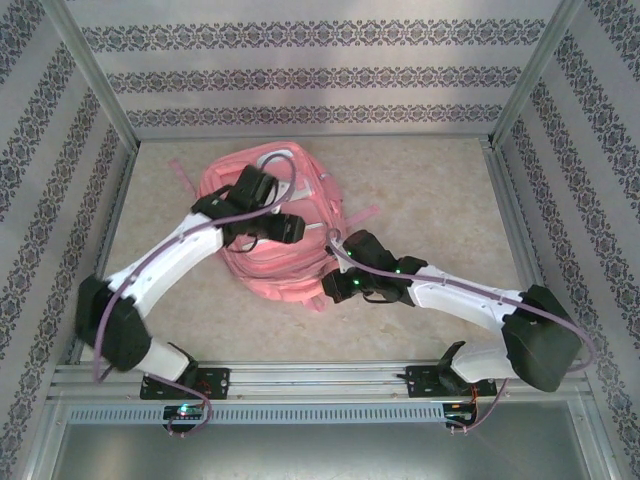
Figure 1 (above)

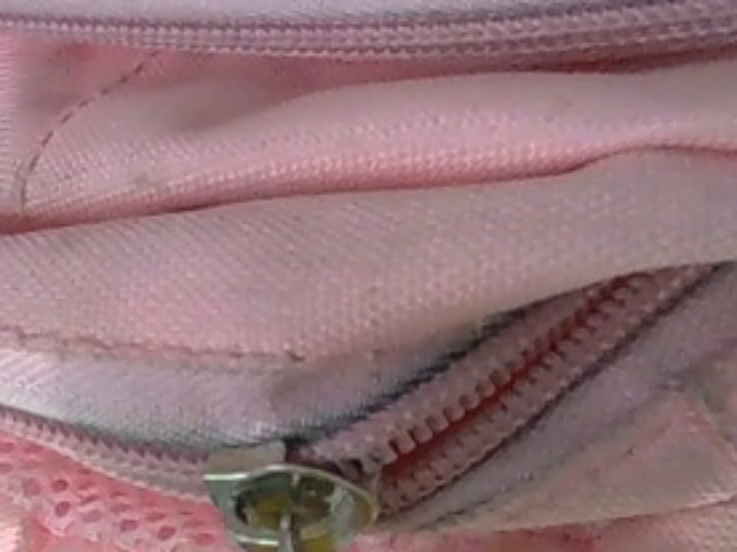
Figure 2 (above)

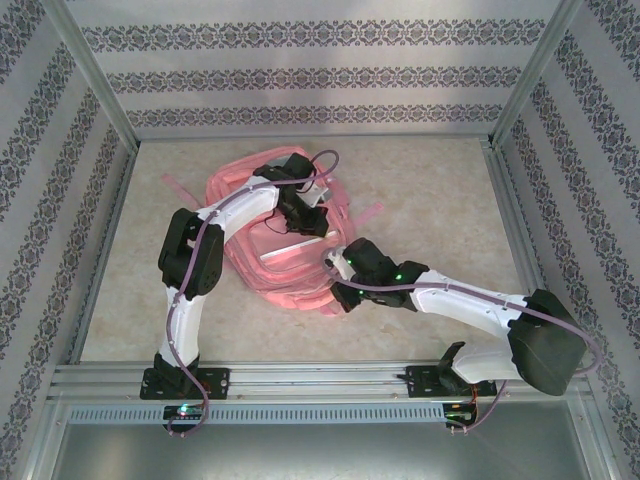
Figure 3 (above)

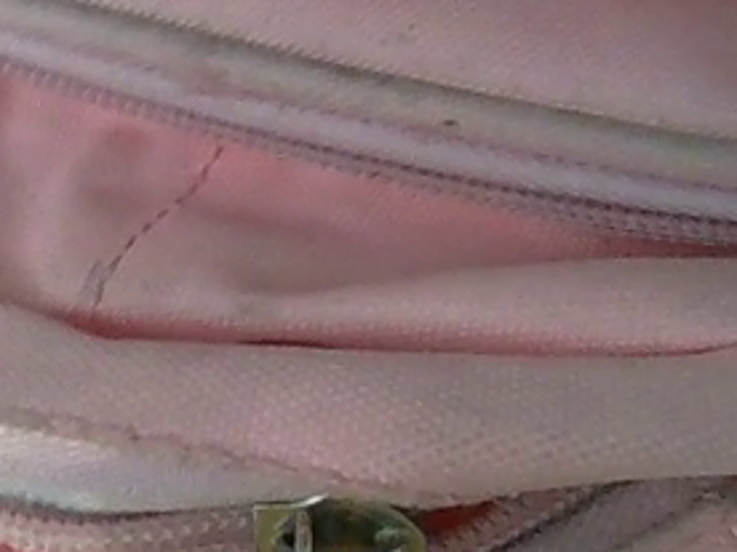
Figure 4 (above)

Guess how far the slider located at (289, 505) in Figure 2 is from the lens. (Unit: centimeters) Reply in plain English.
9.5cm, roughly.
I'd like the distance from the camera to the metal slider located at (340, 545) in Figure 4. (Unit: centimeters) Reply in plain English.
Around 9.8cm.
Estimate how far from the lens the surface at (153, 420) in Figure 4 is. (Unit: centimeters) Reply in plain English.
About 9.3cm.
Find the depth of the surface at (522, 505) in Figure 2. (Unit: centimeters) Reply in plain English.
It's about 10.2cm away.
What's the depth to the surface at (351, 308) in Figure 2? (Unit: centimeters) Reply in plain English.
The depth is 9.0cm.
